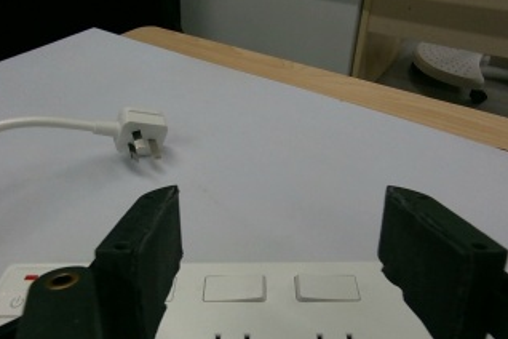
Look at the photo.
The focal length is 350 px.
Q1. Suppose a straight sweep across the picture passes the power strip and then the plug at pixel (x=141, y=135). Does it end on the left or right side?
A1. left

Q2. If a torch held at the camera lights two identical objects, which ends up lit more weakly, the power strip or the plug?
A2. the plug

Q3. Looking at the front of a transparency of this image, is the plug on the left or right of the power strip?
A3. left

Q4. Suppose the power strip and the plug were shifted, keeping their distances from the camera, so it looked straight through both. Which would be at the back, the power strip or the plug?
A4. the plug

